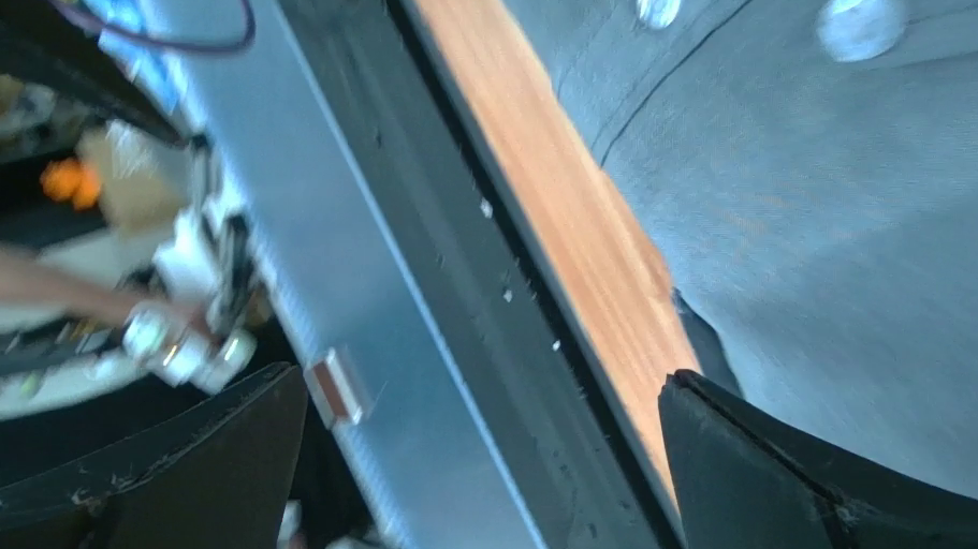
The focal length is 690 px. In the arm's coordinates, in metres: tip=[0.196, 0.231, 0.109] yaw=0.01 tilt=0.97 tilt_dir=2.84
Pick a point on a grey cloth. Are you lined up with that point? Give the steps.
Grey cloth: pixel (906, 207)
Where the gripper would land, going straight down: (701, 275)
Offset right in the image ≈ 0.042 m
Offset up in the image ≈ 0.038 m
Image right, in the arm's axes = (cos(yaw), sin(yaw)) = (cos(0.01), sin(0.01)) = (1.000, 0.010)
Image up, in the arm's axes = (-sin(yaw), cos(yaw)) = (-0.010, 1.000)
Move = offset right · image right + offset up · image up = 0.042 · (1.000, 0.010) + 0.038 · (-0.010, 1.000) = (0.042, 0.038) m
Target = tip + move = (0.196, 0.231) + (0.042, 0.038) = (0.238, 0.269) m
Length of the move = √(0.042² + 0.038²) = 0.057 m
Lined up (within 0.02 m)? 0.057 ≥ 0.02, so no
